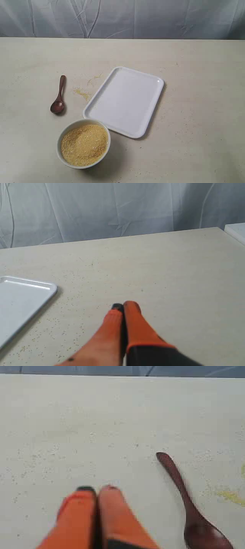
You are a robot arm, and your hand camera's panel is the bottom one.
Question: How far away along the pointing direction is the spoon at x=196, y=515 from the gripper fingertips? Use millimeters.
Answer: 207mm.

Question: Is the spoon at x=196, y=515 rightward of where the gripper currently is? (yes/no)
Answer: Yes.

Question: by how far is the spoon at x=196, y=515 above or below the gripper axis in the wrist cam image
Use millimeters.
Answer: Down 150mm.

